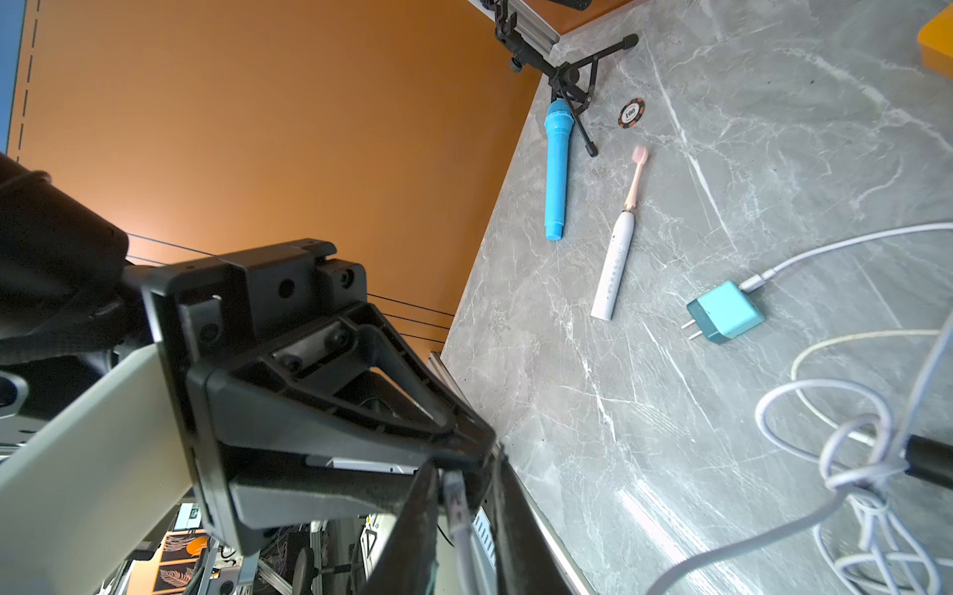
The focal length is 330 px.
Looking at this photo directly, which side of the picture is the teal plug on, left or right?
right

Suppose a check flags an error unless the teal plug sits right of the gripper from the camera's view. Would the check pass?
yes

